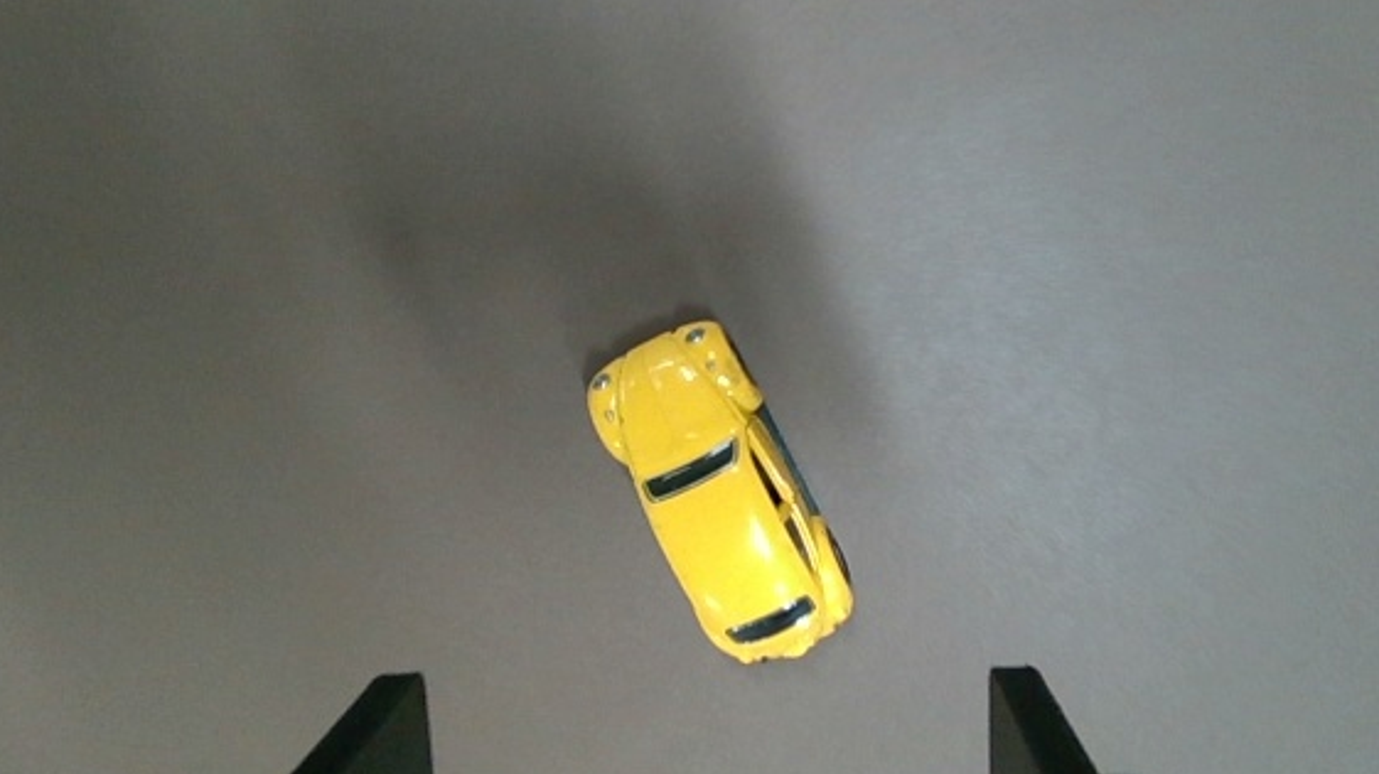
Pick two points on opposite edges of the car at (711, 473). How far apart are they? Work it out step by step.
True span ≈ 10.2 cm
Edge pixels: (641, 342), (807, 651)
Span in pixels = √((807 - 641)² + (651 - 342)²) = 351 px
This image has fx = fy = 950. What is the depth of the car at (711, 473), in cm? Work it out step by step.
Depth = focal length · true span / span in pixels = 950 · 10.2 / 351 = 27.6 cm
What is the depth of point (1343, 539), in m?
0.29
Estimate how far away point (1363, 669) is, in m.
0.29
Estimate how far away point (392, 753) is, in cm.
13.3
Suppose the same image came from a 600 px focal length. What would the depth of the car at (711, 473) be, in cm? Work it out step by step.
Depth = focal length · true span / span in pixels = 600 · 10.2 / 351 = 17.4 cm
